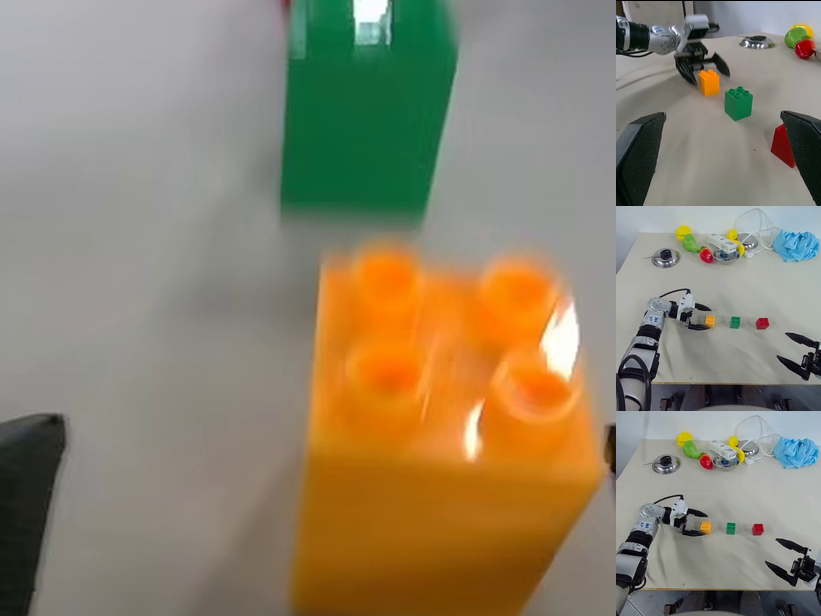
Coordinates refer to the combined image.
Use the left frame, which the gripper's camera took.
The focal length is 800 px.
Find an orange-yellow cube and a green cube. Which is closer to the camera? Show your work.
Orange-yellow cube: at (442, 438), depth: about 9.0 cm
Green cube: at (366, 95), depth: about 15.9 cm
Comparison: 9.0 < 15.9
Closer: orange-yellow cube
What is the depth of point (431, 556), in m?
0.10
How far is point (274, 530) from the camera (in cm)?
12.2
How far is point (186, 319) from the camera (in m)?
0.16
